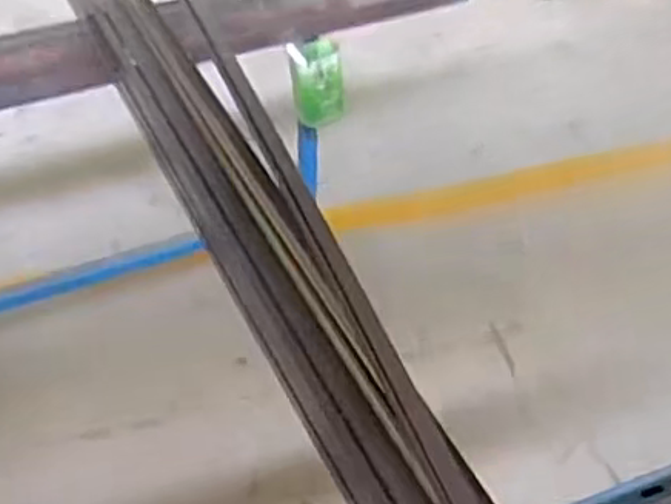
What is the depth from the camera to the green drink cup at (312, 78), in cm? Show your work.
Edge pixels: (311, 40), (324, 125)
Real span parallel to the image plane ≈ 16.8 cm
Span in pixels = √((324 − 311)² + (125 − 40)²) = 86 px
Focal length ≈ 900 px
Depth = focal length × real span ÷ span in pixels = 900 × 16.8 ÷ 86 = 175.8 cm
